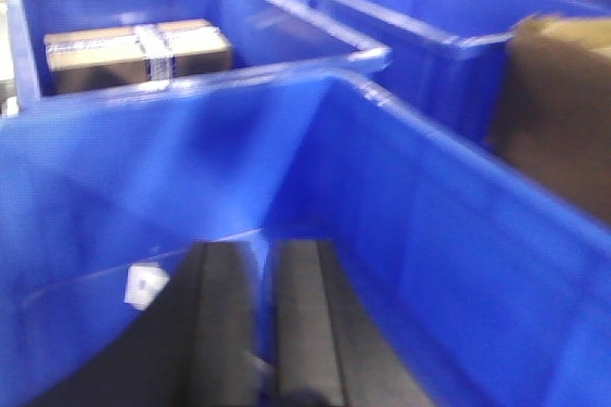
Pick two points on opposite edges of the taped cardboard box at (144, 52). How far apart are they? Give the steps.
Physical size ≈ 25.0 cm
Opposite edges: (48, 65), (228, 42)
Apparent size = √((228 - 48)² + (65 - 42)²) = 181 px
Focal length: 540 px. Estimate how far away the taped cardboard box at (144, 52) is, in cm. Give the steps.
Distance = focal length × physical size / apparent size = 540 × 25.0 / 181 = 74.6 cm
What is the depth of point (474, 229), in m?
0.358
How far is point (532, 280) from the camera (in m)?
0.322
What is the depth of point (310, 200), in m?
0.538
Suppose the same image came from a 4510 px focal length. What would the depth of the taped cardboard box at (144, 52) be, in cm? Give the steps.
Distance = focal length × physical size / apparent size = 4510 × 25.0 / 181 = 622.9 cm
